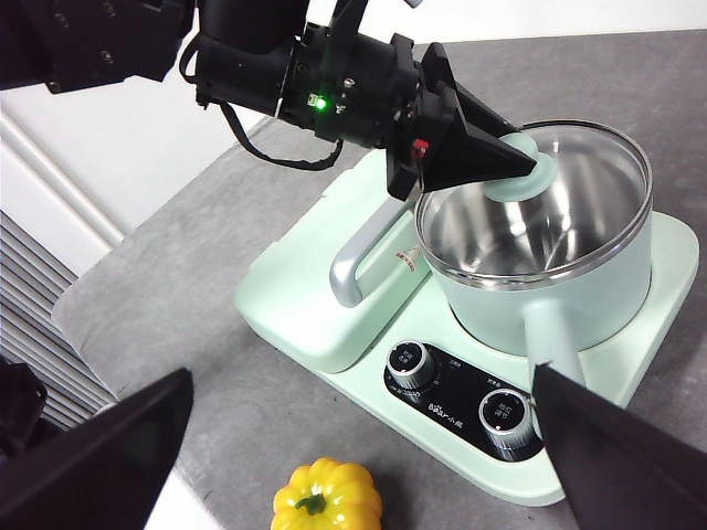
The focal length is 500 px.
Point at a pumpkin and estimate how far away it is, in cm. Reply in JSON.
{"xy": [326, 498], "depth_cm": 35.7}
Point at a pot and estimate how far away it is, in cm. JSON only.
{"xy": [573, 297], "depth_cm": 31.3}
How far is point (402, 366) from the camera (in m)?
0.378
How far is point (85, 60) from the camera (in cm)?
26.7
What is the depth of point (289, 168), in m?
0.823
